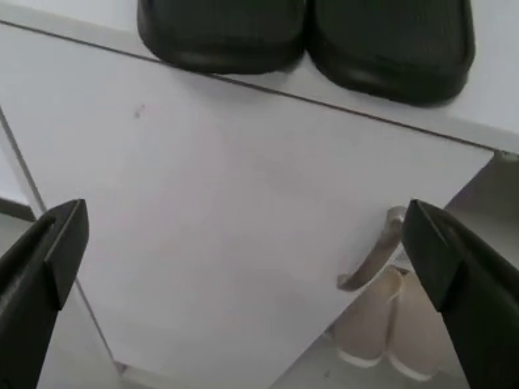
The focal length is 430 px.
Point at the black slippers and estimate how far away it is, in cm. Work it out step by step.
Location: (300, 26)
Edge pixels: (155, 52), (473, 52)
Apparent size = 473 − 155 = 318 px
Physical size ≈ 13.8 cm
Distance from the camera = focal length × physical size / apparent size = 430 × 13.8 / 318 = 18.7 cm
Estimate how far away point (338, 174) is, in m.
0.229
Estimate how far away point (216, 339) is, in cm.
51.8
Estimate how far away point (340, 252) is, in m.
0.290
